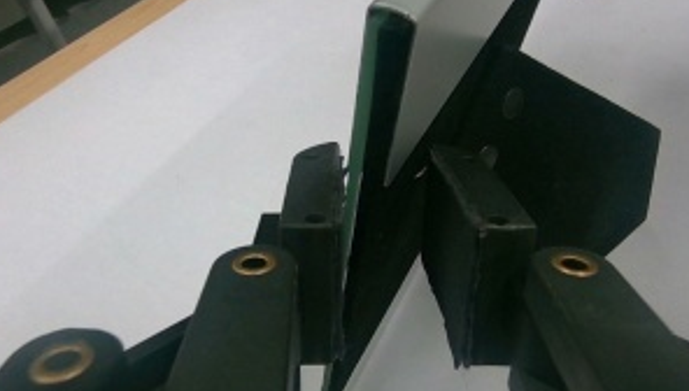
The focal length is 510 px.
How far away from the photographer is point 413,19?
0.074 m

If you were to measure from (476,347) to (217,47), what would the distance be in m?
0.355

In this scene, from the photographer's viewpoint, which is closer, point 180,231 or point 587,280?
point 587,280

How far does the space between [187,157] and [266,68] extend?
0.323ft

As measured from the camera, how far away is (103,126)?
326 millimetres

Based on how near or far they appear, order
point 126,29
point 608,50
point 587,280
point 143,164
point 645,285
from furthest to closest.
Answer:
point 126,29 → point 608,50 → point 143,164 → point 645,285 → point 587,280

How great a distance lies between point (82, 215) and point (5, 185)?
67mm

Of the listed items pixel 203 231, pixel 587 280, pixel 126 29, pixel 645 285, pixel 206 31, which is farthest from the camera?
pixel 126 29

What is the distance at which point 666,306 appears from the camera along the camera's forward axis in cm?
19.1

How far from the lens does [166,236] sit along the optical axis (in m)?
0.249

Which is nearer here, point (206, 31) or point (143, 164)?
point (143, 164)

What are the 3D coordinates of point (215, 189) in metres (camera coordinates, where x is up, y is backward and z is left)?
(0.003, -0.269, 0.069)

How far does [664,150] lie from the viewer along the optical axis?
0.830 feet

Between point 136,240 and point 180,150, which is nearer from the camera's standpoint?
point 136,240

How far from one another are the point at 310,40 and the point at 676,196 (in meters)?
0.259

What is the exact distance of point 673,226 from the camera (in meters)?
0.218

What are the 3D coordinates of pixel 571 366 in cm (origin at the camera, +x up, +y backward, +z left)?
(-2.0, -5.8, -2.7)

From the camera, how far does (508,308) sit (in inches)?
3.15

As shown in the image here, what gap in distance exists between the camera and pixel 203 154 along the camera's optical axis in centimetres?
29.3

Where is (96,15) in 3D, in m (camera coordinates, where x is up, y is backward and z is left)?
(0.617, -1.737, 0.848)

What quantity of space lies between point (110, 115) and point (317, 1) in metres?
0.196

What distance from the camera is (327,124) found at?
30.0 cm

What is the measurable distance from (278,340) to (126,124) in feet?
0.990
